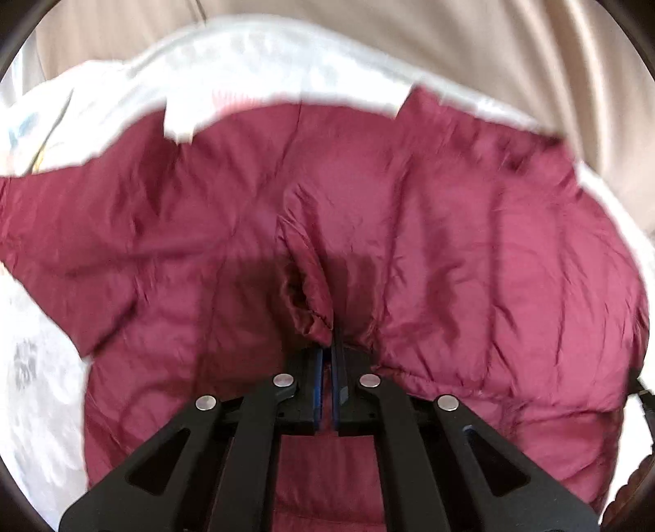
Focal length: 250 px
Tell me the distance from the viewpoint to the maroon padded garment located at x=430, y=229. 14 centimetres
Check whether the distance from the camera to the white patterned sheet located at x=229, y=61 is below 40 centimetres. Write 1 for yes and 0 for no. 1
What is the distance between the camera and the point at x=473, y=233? 14 centimetres
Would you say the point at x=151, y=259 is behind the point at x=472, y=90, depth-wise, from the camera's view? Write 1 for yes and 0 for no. 0
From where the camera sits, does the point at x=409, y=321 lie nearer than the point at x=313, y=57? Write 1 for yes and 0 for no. 1
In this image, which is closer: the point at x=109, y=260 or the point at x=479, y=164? The point at x=109, y=260
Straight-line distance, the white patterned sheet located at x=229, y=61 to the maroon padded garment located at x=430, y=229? 31 centimetres
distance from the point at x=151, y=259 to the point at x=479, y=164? 25 centimetres
